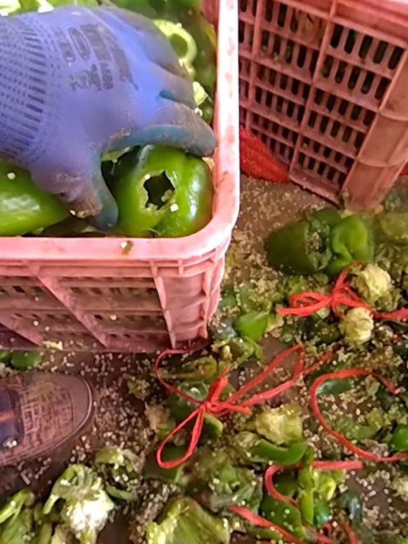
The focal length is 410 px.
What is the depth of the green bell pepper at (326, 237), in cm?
54.2
